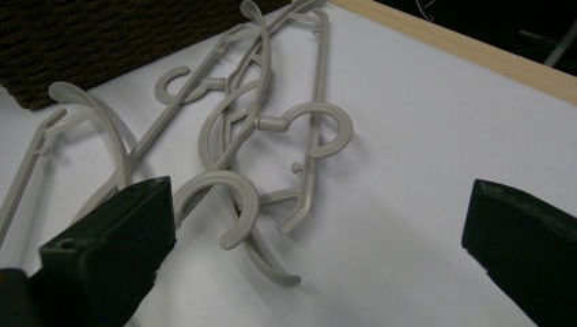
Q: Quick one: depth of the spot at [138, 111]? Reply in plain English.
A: The photo places the spot at [138, 111] at a depth of 314 mm.
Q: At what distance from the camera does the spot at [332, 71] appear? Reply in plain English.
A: By my estimate, the spot at [332, 71] is 350 mm from the camera.
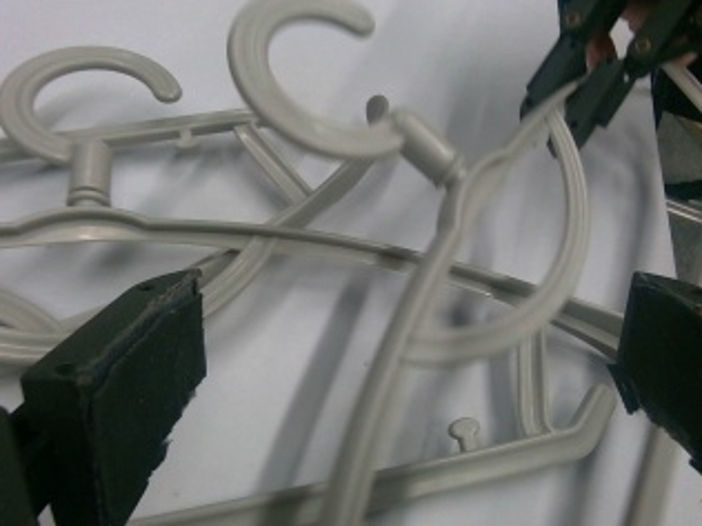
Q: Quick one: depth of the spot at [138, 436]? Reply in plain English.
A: The photo places the spot at [138, 436] at a depth of 73 mm.
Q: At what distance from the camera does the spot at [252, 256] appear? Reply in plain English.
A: By my estimate, the spot at [252, 256] is 173 mm from the camera.
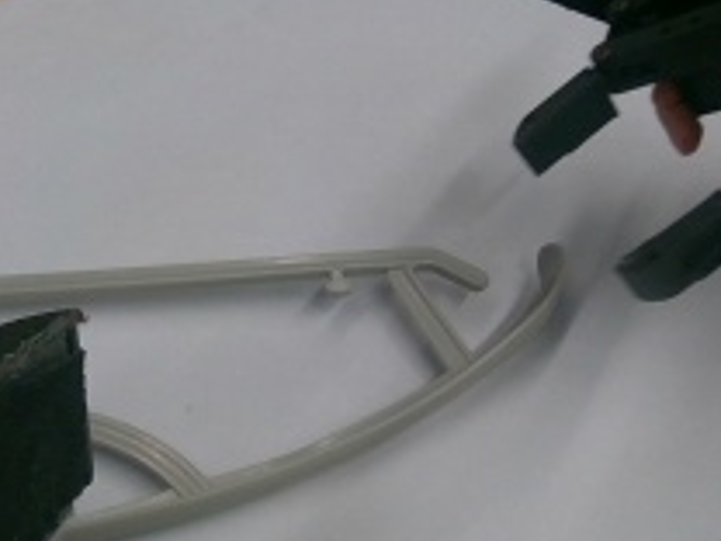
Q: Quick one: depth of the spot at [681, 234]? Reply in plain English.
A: The photo places the spot at [681, 234] at a depth of 229 mm.
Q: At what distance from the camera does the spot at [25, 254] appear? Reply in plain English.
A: By my estimate, the spot at [25, 254] is 300 mm from the camera.
